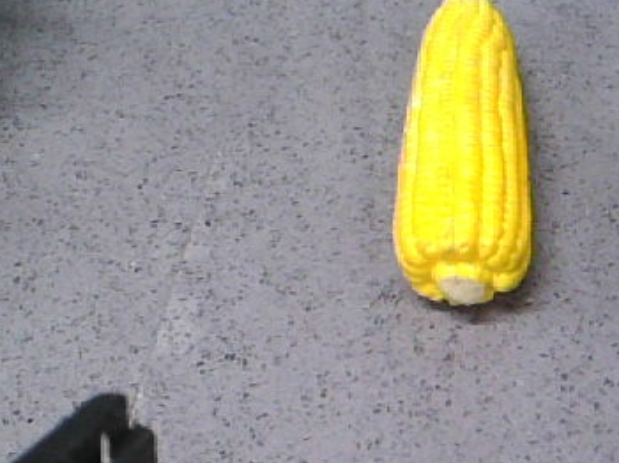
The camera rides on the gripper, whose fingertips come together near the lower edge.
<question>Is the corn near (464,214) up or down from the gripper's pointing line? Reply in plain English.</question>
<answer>To aim directly at the corn near (464,214), the end effector must shift, in its own frame, down.</answer>
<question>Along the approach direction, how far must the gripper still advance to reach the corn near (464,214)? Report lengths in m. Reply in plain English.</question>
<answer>Counting only the direction the gripper points, the corn near (464,214) is ahead of the jaw tips by 0.189 m.</answer>
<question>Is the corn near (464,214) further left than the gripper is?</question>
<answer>no</answer>
